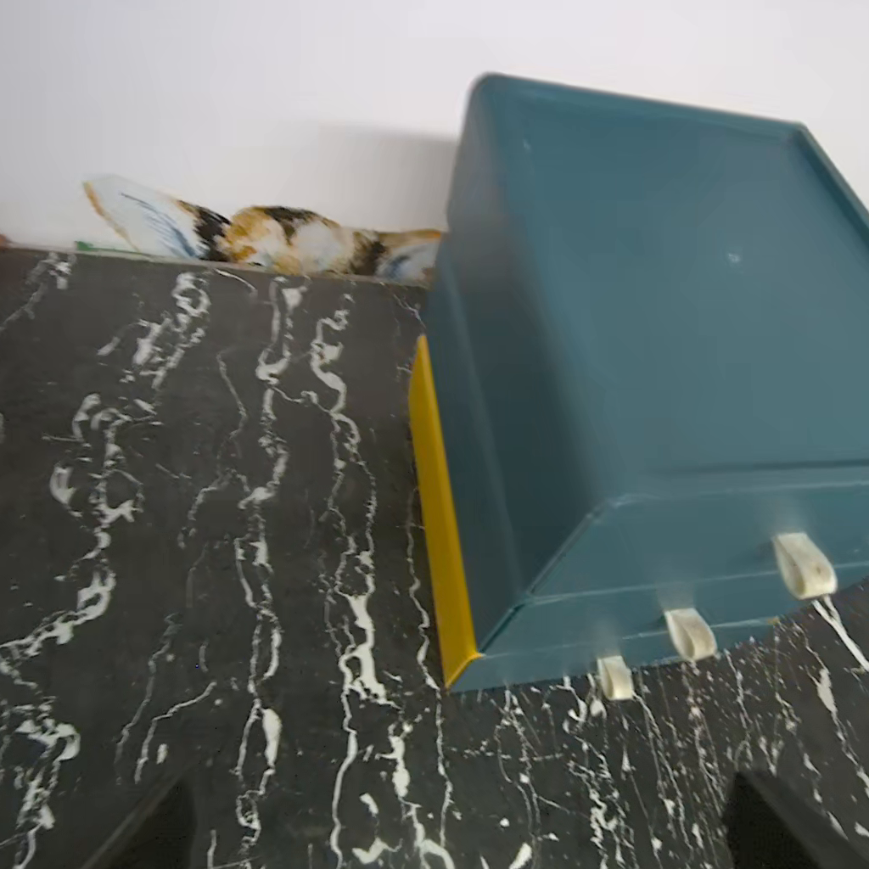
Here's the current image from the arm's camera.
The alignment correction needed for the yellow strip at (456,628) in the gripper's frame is 4 mm left and 113 mm down.
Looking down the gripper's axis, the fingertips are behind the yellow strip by 174 mm.
